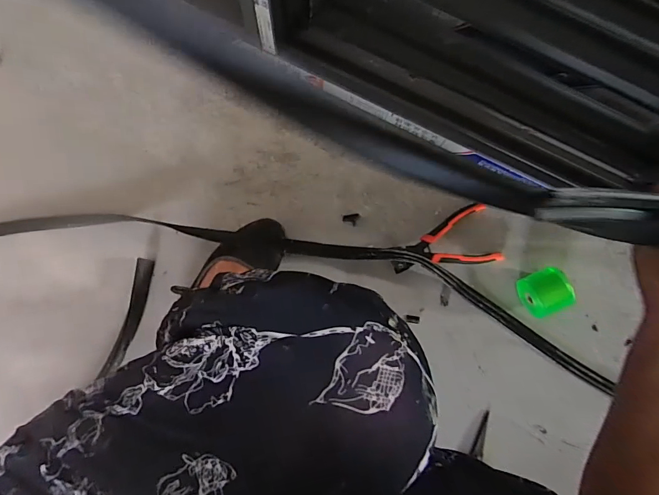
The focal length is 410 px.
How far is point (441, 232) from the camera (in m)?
0.60
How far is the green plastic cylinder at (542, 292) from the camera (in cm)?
60.0
